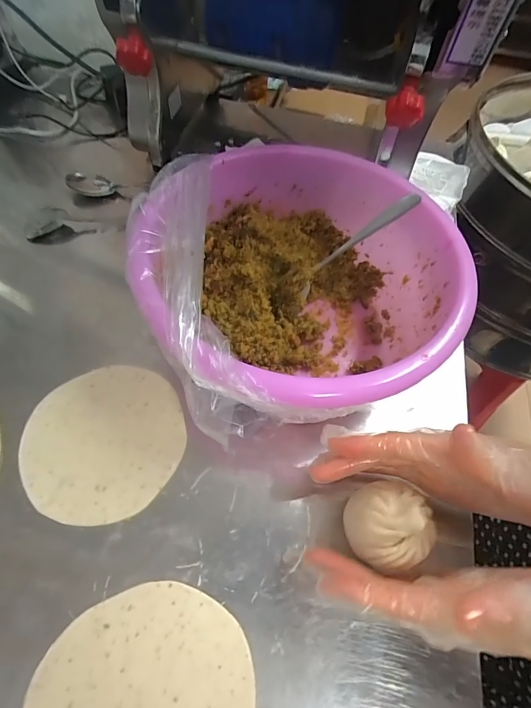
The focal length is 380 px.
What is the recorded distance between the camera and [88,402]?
328 mm

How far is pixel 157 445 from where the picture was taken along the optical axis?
315 millimetres

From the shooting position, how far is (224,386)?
0.771ft

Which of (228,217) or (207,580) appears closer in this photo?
(207,580)

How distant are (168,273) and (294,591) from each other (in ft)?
0.798

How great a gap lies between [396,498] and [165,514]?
170 mm

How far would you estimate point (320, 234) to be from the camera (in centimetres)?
41.4

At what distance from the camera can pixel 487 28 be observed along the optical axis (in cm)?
29.8

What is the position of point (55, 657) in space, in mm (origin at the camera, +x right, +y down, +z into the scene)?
(-132, 191, 236)

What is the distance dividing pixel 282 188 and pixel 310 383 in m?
0.245

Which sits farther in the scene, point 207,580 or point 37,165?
point 37,165

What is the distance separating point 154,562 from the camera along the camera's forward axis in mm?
272

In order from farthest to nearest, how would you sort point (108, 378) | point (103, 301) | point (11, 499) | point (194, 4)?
point (103, 301)
point (194, 4)
point (108, 378)
point (11, 499)

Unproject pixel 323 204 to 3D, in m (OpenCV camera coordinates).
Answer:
(0.062, -0.158, 0.398)

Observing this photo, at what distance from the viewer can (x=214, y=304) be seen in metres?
0.339

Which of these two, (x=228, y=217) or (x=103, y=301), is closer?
(x=228, y=217)

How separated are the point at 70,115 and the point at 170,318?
1.776 feet

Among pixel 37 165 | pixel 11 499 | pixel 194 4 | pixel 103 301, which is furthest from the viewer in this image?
pixel 103 301

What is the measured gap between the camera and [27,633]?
250 millimetres

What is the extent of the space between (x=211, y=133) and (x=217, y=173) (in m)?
0.276

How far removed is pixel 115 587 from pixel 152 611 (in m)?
0.032

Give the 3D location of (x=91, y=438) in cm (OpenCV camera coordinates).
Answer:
(-14.4, 7.0, 31.1)

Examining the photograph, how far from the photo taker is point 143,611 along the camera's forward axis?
0.253 metres
